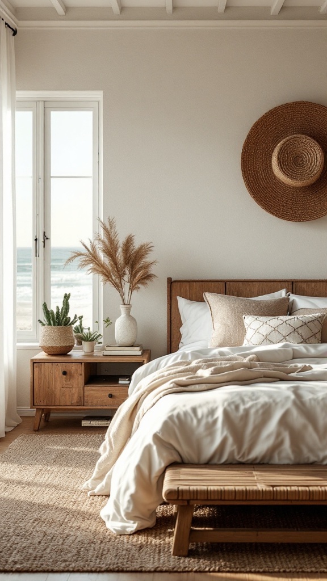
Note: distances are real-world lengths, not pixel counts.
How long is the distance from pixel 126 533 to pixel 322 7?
3853 mm

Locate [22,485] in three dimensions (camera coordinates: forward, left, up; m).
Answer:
(2.88, 0.73, -1.01)

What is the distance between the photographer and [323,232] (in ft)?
14.1

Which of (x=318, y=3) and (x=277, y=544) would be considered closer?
(x=277, y=544)

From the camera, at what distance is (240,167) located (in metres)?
4.31

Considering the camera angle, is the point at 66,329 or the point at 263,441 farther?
the point at 66,329

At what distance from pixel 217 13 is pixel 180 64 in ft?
1.54

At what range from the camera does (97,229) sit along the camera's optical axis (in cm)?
446

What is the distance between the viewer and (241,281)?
4215 mm

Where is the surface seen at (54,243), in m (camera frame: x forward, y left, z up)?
(4.49, 0.88, 0.38)

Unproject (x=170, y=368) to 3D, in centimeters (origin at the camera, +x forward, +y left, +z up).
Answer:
(287, -4, -40)

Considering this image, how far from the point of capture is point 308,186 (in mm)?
4242

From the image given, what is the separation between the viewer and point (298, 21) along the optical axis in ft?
13.8

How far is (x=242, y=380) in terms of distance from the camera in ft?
8.51

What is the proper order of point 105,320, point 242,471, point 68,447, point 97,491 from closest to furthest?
point 242,471 → point 97,491 → point 68,447 → point 105,320

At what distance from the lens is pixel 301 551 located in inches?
84.3

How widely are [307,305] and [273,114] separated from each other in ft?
4.90

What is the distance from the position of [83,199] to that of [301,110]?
1.83m

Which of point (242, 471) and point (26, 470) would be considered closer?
point (242, 471)

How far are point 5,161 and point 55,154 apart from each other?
54 centimetres

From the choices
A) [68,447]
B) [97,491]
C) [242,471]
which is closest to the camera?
[242,471]

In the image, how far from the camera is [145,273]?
4.04 m

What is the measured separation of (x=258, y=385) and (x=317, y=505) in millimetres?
643
